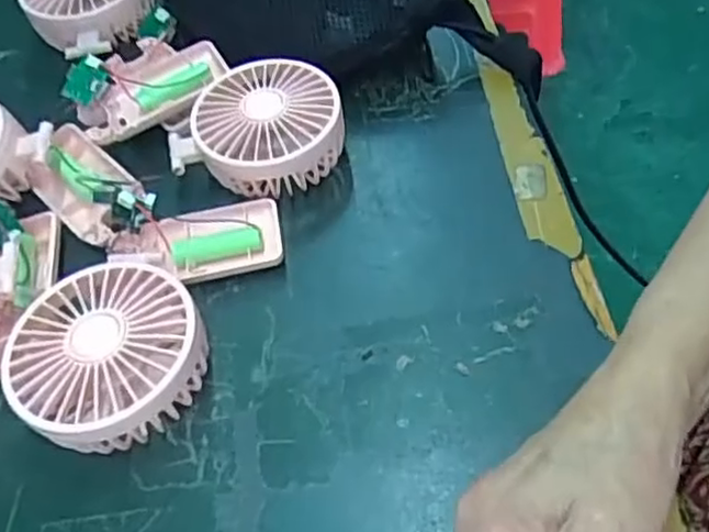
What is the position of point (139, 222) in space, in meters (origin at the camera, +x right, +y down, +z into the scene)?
(-0.117, -0.025, 0.425)

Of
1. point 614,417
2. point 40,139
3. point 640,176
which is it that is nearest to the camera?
point 614,417

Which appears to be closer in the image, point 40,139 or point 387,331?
point 387,331

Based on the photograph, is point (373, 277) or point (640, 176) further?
point (640, 176)

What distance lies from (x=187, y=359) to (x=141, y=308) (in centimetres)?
4.1

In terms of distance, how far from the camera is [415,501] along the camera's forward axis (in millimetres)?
343

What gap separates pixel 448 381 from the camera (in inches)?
14.67

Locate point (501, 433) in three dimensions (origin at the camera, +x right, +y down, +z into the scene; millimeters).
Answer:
(71, 79, 355)

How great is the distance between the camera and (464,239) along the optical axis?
41.6cm

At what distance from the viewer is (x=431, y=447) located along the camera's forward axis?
0.355 m

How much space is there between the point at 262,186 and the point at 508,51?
7.27 inches

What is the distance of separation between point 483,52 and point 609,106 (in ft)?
3.737

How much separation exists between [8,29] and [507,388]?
0.475 m

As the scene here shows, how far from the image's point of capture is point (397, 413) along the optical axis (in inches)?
14.43

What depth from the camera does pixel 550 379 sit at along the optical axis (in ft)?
1.198

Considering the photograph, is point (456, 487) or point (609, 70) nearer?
point (456, 487)

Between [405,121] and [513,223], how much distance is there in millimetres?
109

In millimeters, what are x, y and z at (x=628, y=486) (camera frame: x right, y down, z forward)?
(89, 71, 237)

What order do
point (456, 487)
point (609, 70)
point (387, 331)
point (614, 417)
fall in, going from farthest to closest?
point (609, 70) > point (387, 331) > point (456, 487) > point (614, 417)

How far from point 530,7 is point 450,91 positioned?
1119 mm

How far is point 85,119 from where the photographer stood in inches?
18.99

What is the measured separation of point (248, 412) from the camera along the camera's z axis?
379mm

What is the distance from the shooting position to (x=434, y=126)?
47.6 cm
